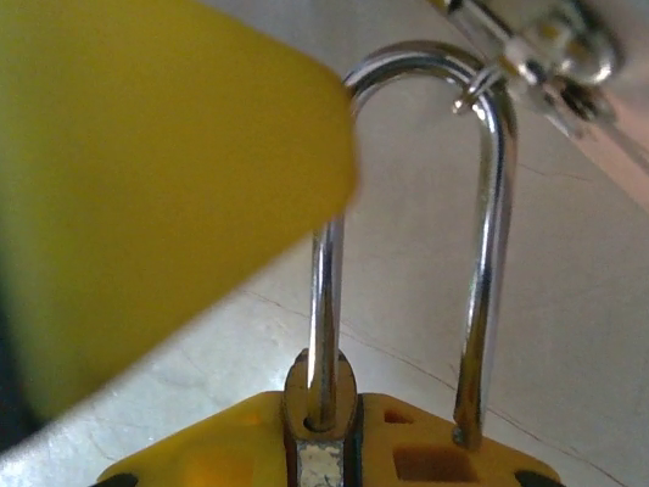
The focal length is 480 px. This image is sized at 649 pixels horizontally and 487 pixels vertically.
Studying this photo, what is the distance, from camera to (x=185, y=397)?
149mm

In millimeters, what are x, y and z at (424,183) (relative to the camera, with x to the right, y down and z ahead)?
(24, -14, 114)

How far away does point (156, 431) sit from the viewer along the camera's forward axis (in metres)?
0.156

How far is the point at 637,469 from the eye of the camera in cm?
9.9

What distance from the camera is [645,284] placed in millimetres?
97

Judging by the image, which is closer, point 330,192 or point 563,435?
point 330,192

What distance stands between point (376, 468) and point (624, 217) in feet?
0.237

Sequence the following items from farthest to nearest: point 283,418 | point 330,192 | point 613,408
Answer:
1. point 613,408
2. point 283,418
3. point 330,192

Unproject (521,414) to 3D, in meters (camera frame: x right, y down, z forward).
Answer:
(0.044, 0.039, 0.108)

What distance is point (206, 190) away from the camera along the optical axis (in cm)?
3.9

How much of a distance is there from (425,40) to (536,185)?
4.2 cm

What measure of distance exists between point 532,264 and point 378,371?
0.046 m

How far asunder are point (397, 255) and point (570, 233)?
0.125 feet

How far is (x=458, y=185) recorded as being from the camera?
11.1 centimetres

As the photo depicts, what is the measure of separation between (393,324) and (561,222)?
0.045 metres

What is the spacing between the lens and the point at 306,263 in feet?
0.420

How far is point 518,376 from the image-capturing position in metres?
0.108

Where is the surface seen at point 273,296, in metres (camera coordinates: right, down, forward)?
(-0.014, 0.015, 0.134)

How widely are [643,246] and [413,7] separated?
0.239 feet

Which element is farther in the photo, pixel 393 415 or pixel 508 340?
pixel 508 340

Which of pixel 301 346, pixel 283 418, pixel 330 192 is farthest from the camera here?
pixel 301 346

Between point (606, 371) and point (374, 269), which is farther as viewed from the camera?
point (374, 269)

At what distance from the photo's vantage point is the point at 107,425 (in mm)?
165
